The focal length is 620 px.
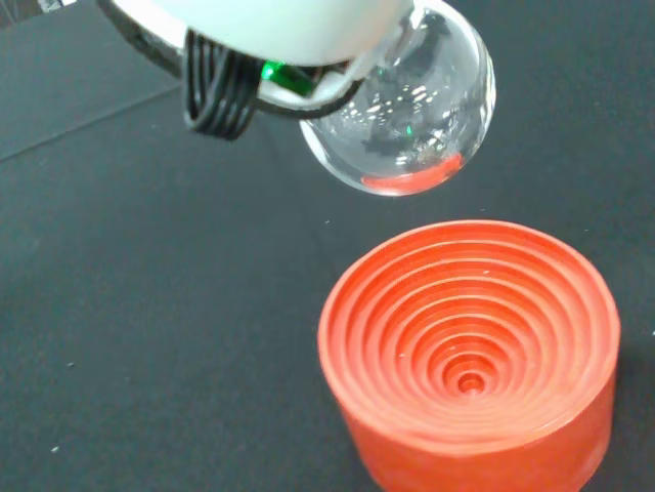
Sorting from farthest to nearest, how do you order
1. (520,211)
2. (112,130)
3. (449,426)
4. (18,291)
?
(112,130) → (18,291) → (520,211) → (449,426)

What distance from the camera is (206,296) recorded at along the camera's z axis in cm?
32.0

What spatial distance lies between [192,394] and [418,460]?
12.4cm

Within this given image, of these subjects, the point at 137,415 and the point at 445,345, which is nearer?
the point at 445,345

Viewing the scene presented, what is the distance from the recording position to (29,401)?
0.967ft

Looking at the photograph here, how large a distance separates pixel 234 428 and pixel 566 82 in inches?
11.29

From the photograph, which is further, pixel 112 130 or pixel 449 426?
pixel 112 130

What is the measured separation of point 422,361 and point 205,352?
10.9cm

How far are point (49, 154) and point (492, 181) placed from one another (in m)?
0.326

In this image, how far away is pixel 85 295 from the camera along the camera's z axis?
342mm

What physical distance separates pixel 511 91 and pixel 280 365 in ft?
0.770

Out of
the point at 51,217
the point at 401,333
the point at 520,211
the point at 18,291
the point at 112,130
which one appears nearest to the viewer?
the point at 401,333

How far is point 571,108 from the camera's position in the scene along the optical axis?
0.369 metres

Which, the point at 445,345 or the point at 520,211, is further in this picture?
the point at 520,211

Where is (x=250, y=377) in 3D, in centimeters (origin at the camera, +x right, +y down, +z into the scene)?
(-3.5, 5.8, 27.6)

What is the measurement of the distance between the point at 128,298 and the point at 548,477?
0.228 metres

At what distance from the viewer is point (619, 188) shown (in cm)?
31.2

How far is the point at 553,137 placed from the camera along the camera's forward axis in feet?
1.157

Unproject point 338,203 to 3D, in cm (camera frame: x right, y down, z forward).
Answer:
(0.4, -2.5, 35.2)

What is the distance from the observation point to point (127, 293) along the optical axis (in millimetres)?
336

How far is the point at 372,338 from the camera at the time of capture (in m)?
0.227

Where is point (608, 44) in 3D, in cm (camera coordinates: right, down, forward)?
(18.1, -13.2, 41.1)

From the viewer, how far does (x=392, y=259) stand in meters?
0.241
